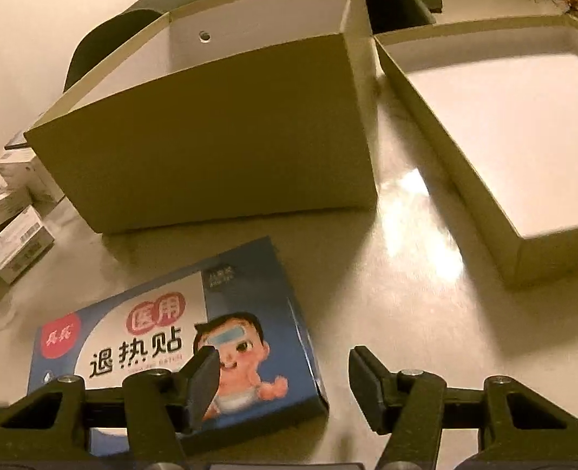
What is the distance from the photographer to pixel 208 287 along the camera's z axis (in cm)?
21.6

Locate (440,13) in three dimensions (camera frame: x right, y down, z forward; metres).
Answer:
(1.150, -1.701, 2.622)

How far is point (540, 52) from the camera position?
0.355 metres

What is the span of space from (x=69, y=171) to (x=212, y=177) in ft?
0.391

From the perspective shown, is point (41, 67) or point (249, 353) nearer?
point (249, 353)

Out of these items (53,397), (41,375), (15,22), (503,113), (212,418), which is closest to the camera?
(53,397)

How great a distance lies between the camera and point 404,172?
278 mm

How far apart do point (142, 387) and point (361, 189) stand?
0.631ft

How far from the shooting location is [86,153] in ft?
0.849

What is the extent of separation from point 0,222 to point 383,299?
437mm

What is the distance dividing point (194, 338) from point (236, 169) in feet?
0.359

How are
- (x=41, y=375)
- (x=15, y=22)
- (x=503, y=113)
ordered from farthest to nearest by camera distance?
(x=15, y=22) > (x=503, y=113) > (x=41, y=375)

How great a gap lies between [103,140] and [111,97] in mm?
37

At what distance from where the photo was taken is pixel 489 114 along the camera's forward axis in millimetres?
297

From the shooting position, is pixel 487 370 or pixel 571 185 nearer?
pixel 487 370

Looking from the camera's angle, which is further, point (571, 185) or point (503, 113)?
point (503, 113)

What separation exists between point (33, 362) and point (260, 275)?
0.526 ft

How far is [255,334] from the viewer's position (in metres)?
0.186

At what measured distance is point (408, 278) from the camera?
0.707 ft

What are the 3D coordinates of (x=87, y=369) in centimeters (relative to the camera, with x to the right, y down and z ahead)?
(-11.3, 7.4, 19.9)

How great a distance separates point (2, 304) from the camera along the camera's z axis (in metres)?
0.311

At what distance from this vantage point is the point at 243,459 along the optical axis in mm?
164

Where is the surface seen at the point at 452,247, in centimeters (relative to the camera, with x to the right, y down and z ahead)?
(9.4, 0.6, 22.0)
